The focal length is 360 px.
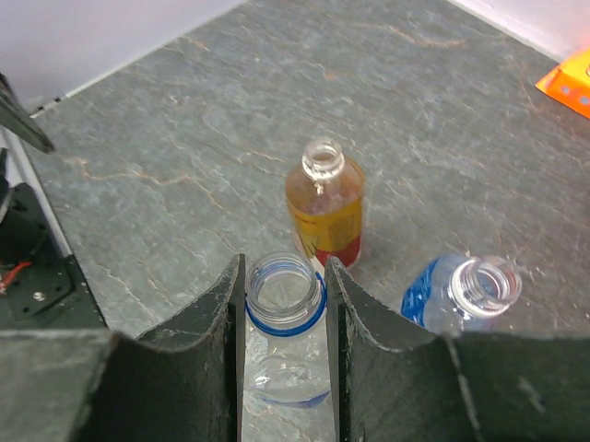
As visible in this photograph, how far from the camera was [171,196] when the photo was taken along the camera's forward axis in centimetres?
47.7

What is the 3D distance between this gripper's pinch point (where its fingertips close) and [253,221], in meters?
0.303

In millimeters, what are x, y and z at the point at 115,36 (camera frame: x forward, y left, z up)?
(642, 319, 334)

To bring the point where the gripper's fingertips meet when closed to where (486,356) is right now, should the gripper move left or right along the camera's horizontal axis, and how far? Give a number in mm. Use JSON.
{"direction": "right", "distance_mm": 20}

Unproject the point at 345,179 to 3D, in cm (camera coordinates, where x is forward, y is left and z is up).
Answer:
(27.7, -4.0, 3.3)

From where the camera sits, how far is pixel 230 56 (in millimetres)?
595

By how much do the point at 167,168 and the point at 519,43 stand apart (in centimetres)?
56.1

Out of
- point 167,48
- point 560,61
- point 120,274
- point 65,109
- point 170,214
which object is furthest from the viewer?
point 167,48

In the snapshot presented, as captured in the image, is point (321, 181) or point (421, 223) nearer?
point (321, 181)

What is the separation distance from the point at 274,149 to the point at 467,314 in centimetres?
35.7

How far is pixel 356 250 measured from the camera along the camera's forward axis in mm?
376

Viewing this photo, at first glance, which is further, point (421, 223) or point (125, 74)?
point (125, 74)

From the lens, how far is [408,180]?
45.5cm

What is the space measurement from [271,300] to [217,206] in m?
0.377

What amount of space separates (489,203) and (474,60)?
25.2 cm

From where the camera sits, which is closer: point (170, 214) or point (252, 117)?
point (170, 214)

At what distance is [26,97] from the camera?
624 millimetres

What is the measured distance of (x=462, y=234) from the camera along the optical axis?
1.361 ft

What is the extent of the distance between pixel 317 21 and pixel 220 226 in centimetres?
41.1

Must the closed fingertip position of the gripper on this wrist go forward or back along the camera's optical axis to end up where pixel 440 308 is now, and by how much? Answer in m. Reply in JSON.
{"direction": "forward", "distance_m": 0.064}

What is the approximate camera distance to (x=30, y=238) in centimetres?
43.7

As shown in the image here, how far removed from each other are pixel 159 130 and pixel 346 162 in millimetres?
357

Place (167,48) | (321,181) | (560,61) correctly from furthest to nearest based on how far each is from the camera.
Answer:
(167,48) > (560,61) > (321,181)

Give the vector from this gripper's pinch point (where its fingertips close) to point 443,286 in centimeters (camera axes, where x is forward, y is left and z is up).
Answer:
(6.5, -9.2, -2.1)

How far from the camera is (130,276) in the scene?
1.408ft

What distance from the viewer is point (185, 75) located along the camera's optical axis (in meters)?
0.584

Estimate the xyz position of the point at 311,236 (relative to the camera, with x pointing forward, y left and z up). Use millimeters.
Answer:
(318, -15, -12)
